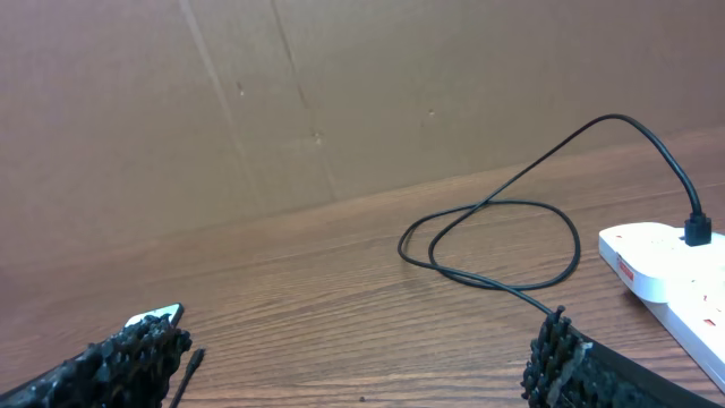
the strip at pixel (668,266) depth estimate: 25.6 centimetres.
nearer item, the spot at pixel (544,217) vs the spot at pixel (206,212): The spot at pixel (544,217).
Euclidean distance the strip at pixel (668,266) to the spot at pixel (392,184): 41.6 centimetres.
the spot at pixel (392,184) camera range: 63.1 centimetres.
